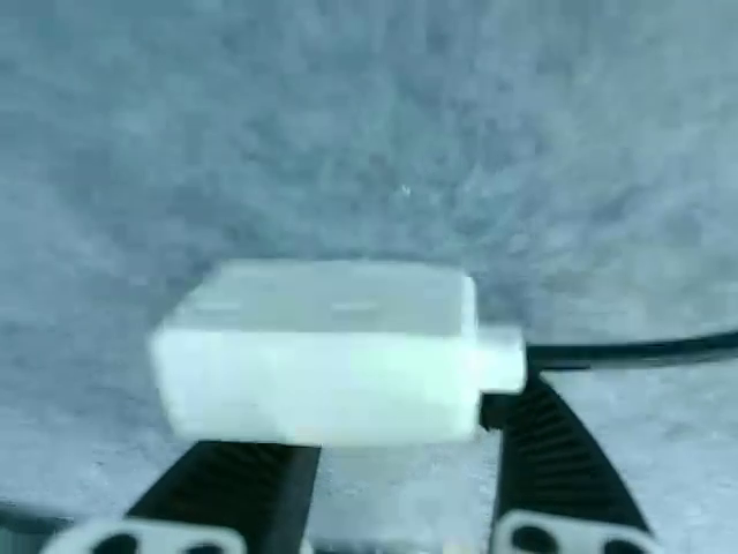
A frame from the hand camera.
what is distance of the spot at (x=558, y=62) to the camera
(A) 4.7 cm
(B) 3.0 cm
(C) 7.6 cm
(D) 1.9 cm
C
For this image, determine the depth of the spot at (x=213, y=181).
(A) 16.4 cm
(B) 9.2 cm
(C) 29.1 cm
B
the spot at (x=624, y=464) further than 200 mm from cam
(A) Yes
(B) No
B
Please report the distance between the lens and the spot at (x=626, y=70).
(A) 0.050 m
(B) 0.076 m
B
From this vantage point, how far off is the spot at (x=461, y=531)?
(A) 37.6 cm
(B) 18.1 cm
B
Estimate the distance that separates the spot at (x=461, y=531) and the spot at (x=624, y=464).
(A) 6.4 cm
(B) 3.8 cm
A
